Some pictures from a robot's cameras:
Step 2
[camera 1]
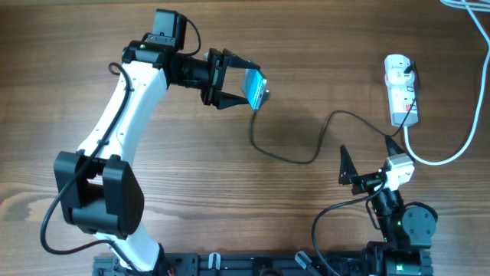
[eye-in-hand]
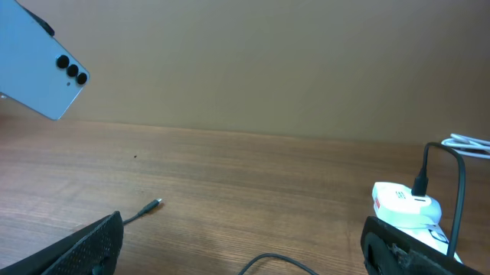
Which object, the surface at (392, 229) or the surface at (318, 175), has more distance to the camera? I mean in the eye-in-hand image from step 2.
the surface at (318, 175)
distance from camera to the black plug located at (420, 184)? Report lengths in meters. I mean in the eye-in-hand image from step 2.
0.315m
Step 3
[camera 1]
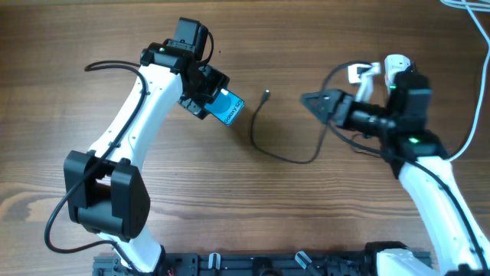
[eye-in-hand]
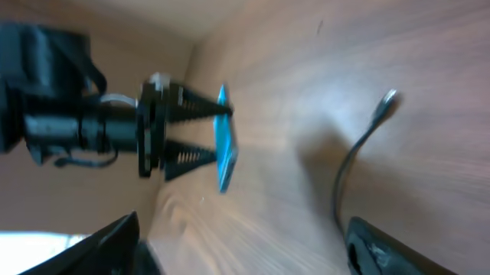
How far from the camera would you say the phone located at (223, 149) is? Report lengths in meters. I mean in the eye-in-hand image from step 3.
0.266m
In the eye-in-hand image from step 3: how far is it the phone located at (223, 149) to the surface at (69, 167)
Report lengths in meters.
0.791m
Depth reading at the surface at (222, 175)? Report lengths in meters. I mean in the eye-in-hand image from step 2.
0.470m
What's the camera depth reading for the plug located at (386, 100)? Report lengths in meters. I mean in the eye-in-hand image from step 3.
0.277m
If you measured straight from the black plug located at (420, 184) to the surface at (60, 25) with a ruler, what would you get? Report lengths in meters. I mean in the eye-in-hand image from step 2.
0.857m
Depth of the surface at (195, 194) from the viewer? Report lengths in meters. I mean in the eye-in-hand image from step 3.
0.648m
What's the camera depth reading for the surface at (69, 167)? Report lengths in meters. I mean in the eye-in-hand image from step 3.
0.820m
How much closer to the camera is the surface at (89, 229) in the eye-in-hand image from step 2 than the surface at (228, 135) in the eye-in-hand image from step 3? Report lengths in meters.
0.191m
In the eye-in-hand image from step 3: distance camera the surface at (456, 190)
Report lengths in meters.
0.211m
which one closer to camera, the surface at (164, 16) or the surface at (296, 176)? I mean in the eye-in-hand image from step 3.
the surface at (296, 176)
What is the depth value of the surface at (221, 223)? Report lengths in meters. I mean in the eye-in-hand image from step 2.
0.356m
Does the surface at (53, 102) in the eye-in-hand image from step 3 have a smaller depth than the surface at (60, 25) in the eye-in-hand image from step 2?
yep
